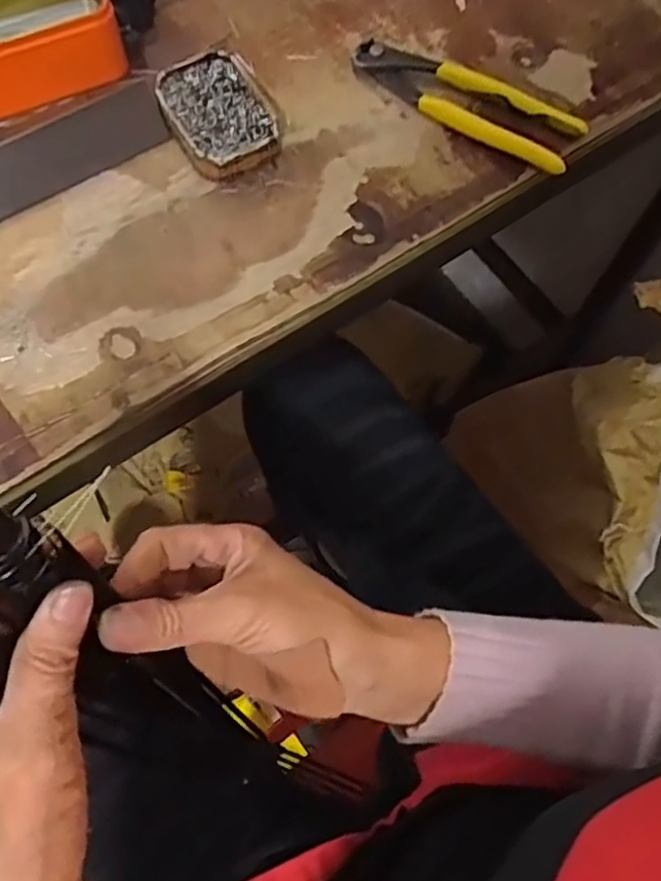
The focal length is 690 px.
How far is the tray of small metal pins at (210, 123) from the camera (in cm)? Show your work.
Opposite edges: (188, 59), (252, 168)
Actual span parallel to the image plane ≈ 8.5 cm
Apparent span = √((252 - 188)² + (168 - 59)²) = 126 px
Depth = focal length × actual span / apparent span = 690 × 8.5 / 126 = 46.5 cm
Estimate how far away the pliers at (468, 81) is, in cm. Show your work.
Opposite edges: (351, 61), (564, 162)
Actual span parallel to the image plane ≈ 16.3 cm
Apparent span = √((564 - 351)² + (162 - 61)²) = 236 px
Depth = focal length × actual span / apparent span = 690 × 16.3 / 236 = 47.7 cm
